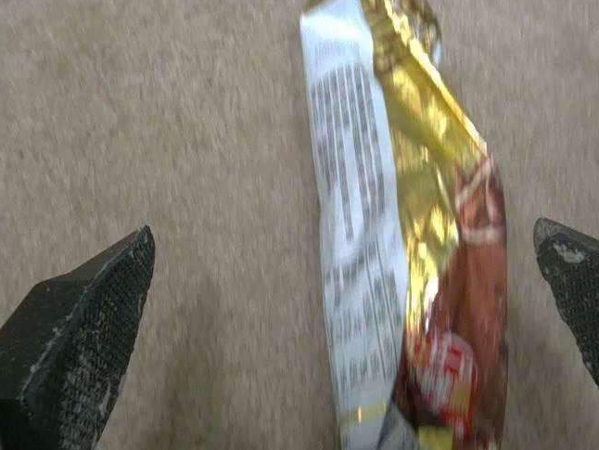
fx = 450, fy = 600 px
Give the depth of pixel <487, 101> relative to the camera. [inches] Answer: 8.3 inches
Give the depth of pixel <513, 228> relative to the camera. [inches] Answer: 7.2 inches
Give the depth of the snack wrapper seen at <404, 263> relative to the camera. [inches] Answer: 5.3 inches
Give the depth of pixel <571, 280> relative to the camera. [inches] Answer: 4.1 inches
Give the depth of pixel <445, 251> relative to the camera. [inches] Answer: 5.3 inches
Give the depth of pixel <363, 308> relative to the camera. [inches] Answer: 5.3 inches
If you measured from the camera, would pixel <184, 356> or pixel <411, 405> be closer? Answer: pixel <411, 405>
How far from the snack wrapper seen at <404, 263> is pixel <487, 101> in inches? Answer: 4.3 inches
